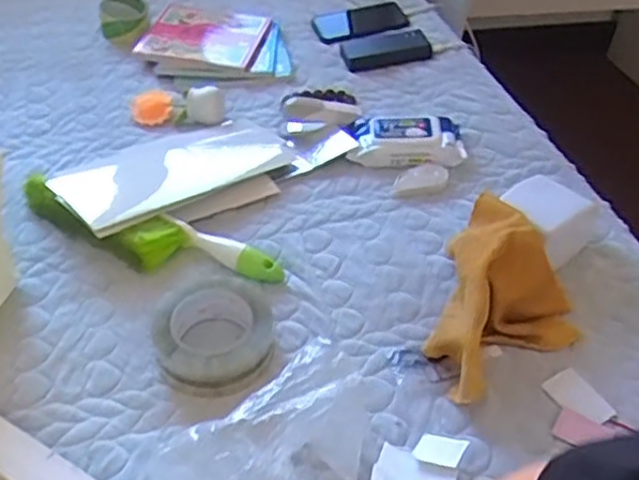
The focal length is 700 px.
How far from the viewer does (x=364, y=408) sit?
67.0cm

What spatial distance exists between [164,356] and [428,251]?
0.340 m

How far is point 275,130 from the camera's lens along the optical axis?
100.6 cm

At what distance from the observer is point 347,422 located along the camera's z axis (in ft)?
2.157

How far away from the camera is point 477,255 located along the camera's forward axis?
0.708 m

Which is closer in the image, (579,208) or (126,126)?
(579,208)

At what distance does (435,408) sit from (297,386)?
154mm

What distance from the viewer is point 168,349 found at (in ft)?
2.249

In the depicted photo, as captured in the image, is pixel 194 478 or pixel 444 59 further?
pixel 444 59

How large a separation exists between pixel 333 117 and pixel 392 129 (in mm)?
88

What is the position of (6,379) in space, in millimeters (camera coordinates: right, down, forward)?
(-304, 136, 686)

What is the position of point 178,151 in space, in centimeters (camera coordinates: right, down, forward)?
(-19.7, -12.3, 98.4)

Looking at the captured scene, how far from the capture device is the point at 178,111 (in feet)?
3.274

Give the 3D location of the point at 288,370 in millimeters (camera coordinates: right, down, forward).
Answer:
(-27, 112, 608)

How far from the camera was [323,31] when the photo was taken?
119.1 cm

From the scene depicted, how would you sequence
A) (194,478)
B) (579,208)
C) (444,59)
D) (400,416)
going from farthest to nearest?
(444,59) > (579,208) > (400,416) > (194,478)

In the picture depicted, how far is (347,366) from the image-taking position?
2.045ft

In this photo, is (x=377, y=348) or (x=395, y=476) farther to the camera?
(x=377, y=348)

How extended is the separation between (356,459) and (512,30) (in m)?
1.682

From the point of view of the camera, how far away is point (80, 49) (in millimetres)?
1153

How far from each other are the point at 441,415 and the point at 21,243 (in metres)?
0.504

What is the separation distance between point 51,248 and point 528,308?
53.2 cm

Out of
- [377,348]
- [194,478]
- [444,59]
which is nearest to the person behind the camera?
[194,478]
